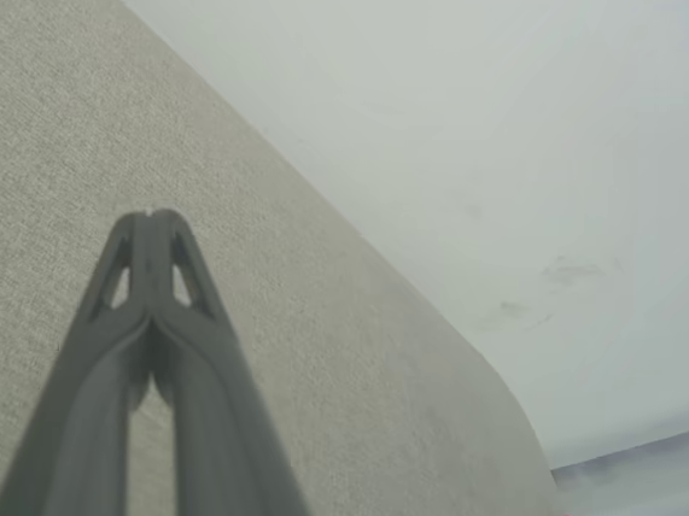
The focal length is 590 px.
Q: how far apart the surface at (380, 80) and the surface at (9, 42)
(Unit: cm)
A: Approx. 48.4 centimetres
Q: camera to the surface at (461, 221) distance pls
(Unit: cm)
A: Approx. 84.8 centimetres
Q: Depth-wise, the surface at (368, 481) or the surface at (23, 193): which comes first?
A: The surface at (23, 193)
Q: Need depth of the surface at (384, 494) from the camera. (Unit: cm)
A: Approx. 35.5 centimetres
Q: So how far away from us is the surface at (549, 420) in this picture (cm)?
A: Approx. 122.4 centimetres
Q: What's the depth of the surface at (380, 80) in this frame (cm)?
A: Approx. 68.0 centimetres
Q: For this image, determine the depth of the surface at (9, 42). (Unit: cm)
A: Approx. 24.9 centimetres
